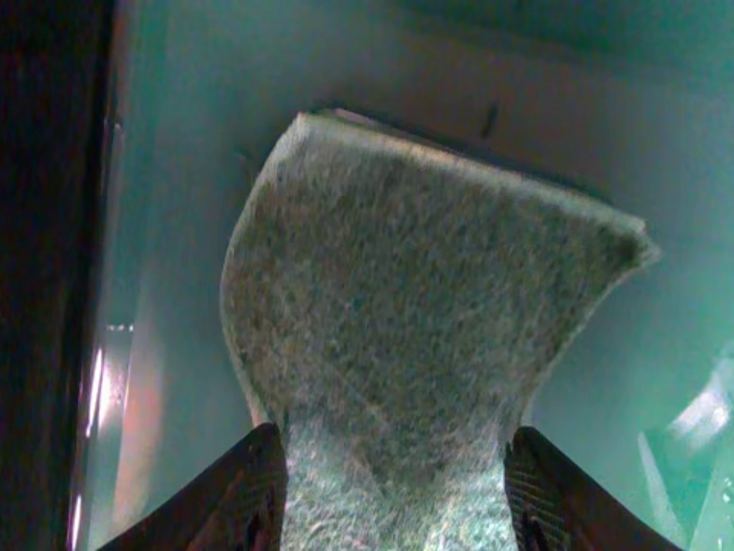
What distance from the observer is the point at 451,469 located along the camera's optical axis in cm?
9.2

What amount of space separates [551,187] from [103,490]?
0.12 meters

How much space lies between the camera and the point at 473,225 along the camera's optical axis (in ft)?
0.27

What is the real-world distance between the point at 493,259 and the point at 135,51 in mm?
81

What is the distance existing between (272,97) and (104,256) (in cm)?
4.9

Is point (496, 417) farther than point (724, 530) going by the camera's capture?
No

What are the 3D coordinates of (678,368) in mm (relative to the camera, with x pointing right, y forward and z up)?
(74, 114, -22)

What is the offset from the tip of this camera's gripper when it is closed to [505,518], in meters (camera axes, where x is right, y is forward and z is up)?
(0.023, 0.001, -0.014)

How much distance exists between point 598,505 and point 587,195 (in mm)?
67

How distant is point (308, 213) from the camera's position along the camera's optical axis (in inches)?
3.27

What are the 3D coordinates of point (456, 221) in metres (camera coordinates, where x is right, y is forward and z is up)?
(0.015, 0.081, 0.009)

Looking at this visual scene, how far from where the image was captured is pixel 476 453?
0.09 meters

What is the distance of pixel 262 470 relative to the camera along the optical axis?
0.08 metres

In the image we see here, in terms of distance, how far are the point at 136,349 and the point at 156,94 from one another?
55mm

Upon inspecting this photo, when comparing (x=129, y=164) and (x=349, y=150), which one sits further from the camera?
(x=129, y=164)

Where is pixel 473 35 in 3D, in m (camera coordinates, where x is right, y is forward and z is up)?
(0.022, 0.100, 0.049)

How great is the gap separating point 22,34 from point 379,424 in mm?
86

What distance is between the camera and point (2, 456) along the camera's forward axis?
3.73 inches

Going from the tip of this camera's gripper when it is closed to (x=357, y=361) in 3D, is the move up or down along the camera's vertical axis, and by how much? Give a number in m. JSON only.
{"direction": "up", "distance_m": 0.019}

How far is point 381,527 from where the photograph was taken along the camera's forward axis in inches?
3.80

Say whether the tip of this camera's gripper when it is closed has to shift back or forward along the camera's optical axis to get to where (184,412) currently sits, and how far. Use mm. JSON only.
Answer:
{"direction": "forward", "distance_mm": 21}

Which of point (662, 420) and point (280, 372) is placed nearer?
point (280, 372)

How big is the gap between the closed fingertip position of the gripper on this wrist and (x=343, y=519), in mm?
17

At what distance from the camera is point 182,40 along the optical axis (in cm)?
10.1

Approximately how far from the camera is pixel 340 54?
0.10 metres
